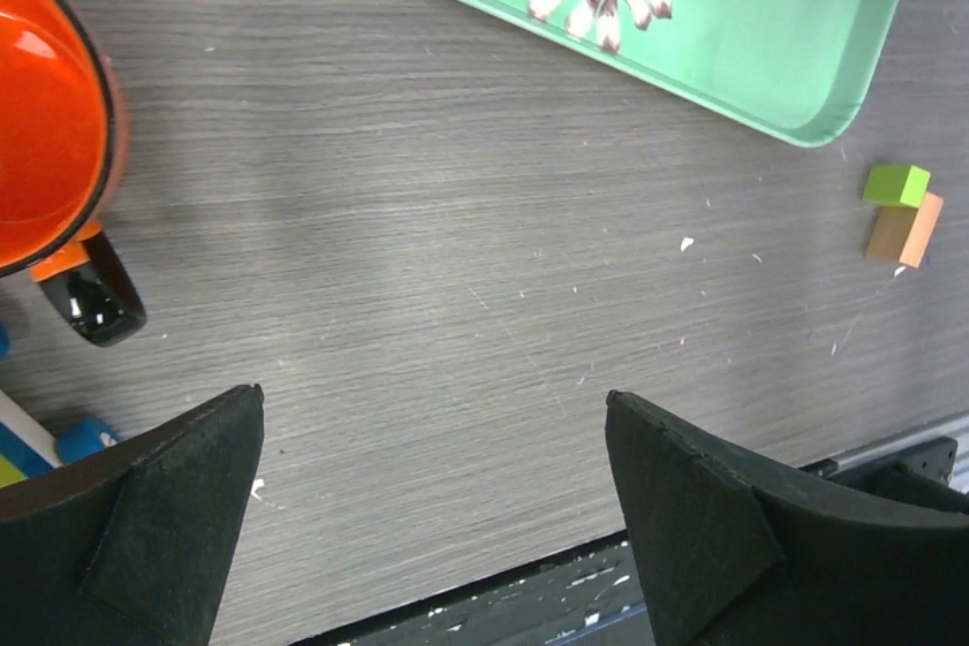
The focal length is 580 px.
[request] If air were blown at the green tray @ <765, 59> from the outside inward toward the photo's middle, which way would the green tray @ <765, 59> be pushed, left or right? Format: JSON
[reply] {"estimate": "left"}
[request] Is the gripper's horizontal pixel coordinate smaller or larger than the green block @ <896, 182>'s, when x is measured from the left edge of the camera image? Format: JSON
[reply] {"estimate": "smaller"}
[request] If you push the green block @ <896, 182> sideways from its right side, as seen from the camera, does it move away from the gripper or toward the gripper? Format: JSON
[reply] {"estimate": "toward the gripper"}
[request] Suppose the lens faces south horizontally: is the tan block @ <905, 225> more to the west or east of the image centre? Format: JSON
[reply] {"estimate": "west"}
